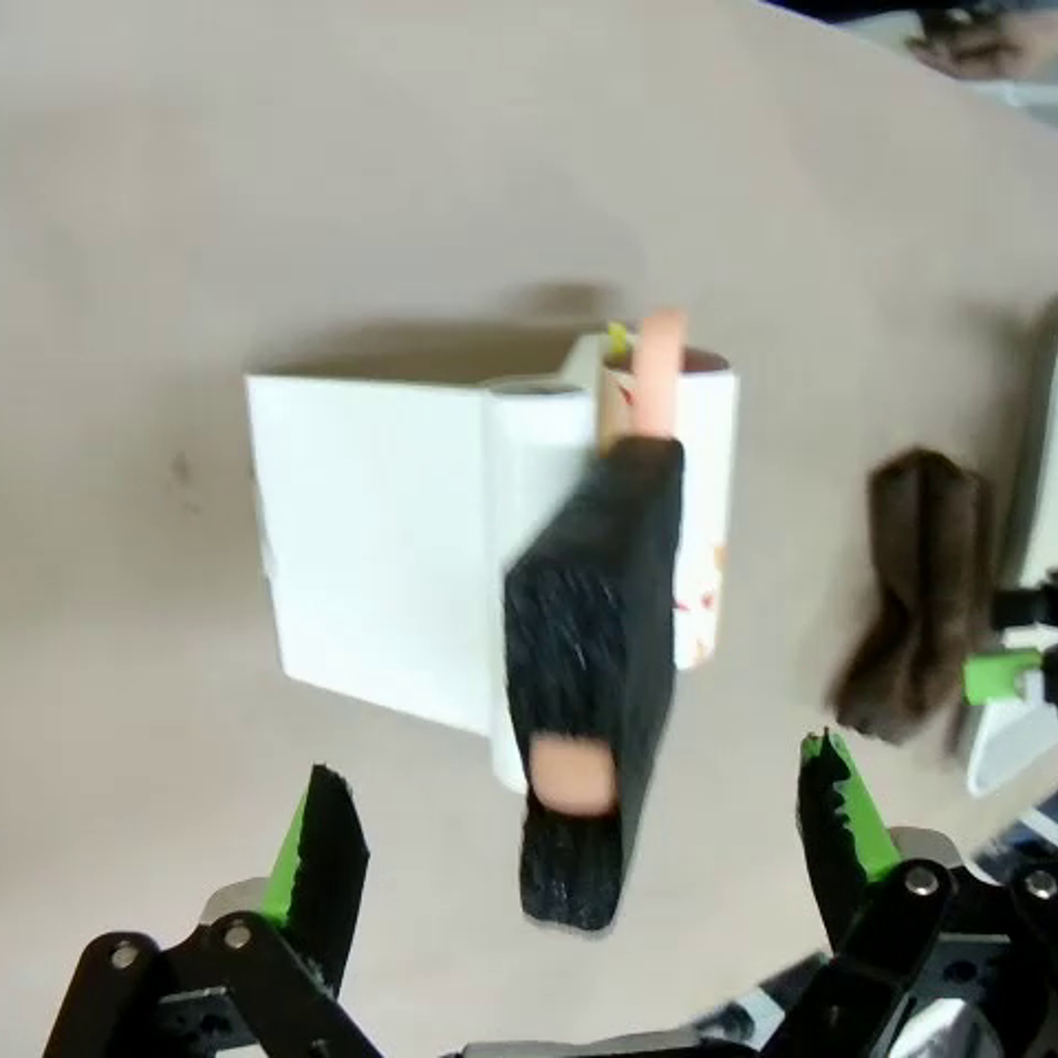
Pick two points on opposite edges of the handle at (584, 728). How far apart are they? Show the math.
Real size ≈ 10.0 cm
Edges: (576, 926), (597, 455)
Size in pixels = sqrt((597 - 576)^2 + (926 - 455)^2) = 471 px
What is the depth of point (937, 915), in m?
0.087
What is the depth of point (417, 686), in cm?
23.5
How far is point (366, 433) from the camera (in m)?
0.210
